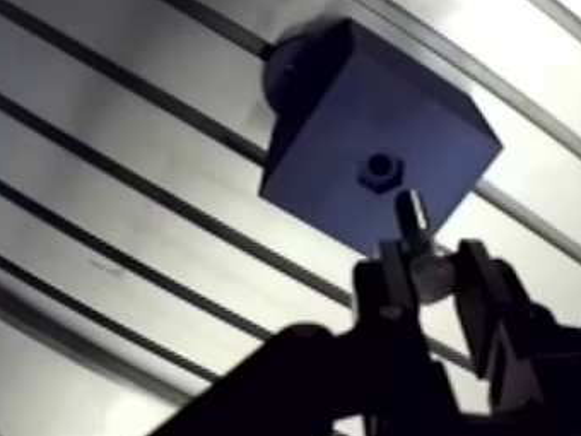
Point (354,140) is 7.0 cm above the work surface.
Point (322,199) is 7.0 cm above the work surface.
